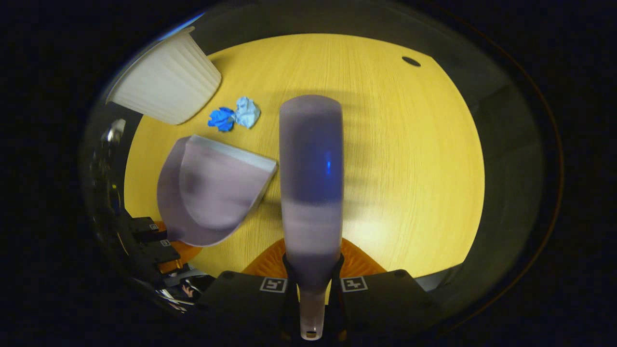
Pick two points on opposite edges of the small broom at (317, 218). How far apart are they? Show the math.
Actual span ≈ 3.6 cm
Edges: (282, 218), (342, 218)
Apparent span = 342 − 282 = 60 px
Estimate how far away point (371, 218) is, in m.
0.185
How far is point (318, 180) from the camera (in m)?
0.080
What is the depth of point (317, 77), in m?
0.218
